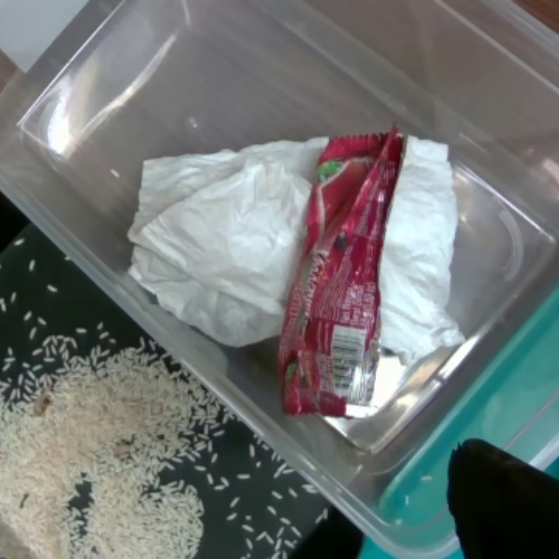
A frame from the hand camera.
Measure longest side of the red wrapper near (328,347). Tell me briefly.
Somewhere around 12.6cm.

